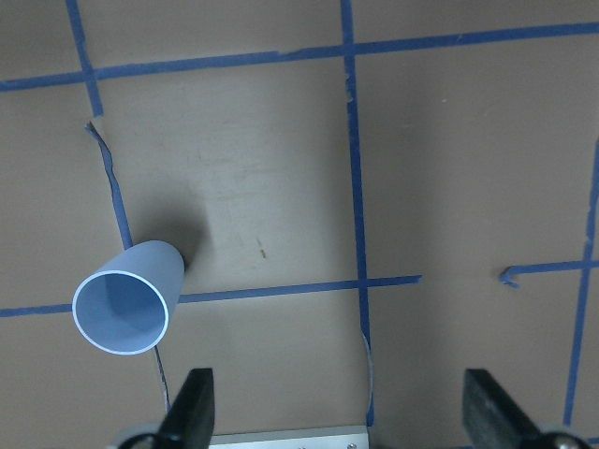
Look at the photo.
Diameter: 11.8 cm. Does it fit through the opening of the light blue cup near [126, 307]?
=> no
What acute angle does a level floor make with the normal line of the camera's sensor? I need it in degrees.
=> 71
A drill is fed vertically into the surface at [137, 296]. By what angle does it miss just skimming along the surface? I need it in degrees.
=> 14
